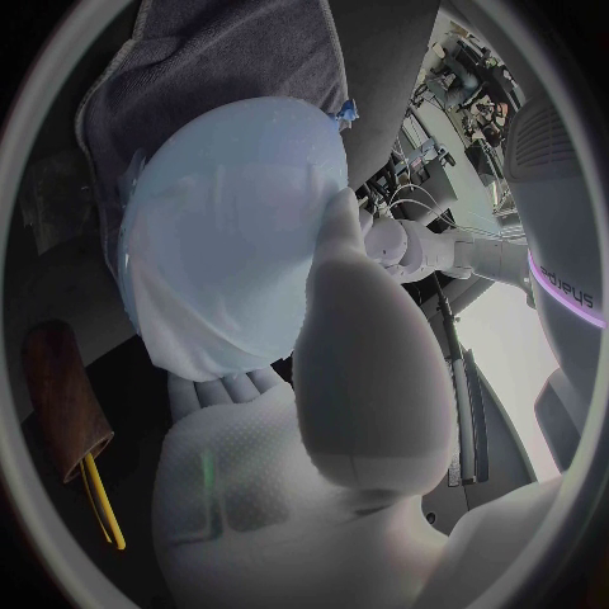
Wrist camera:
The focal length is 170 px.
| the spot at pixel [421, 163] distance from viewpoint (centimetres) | 91.7 |
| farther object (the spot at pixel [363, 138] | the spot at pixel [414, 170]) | spot at pixel [414, 170] |
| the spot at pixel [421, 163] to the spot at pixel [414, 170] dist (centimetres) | 9.7 |
